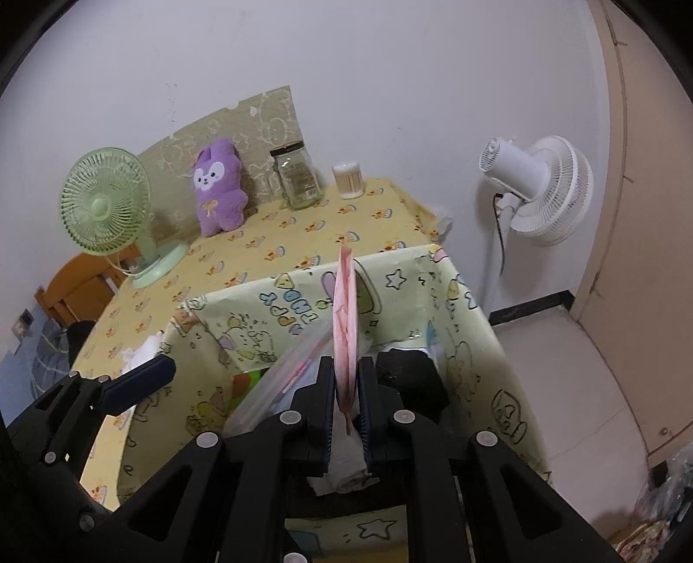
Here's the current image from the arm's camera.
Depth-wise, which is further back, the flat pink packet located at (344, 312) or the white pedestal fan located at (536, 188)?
My answer is the white pedestal fan.

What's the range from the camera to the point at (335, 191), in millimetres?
583 millimetres.

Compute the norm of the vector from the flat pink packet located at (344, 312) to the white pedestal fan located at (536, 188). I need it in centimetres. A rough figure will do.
Around 59 centimetres, point to point.

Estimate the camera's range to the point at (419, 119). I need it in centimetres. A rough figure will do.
The camera is 52 centimetres from the point at (419, 119).

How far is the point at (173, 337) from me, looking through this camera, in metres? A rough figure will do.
0.16 metres from the camera.

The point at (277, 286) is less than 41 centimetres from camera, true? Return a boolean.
True

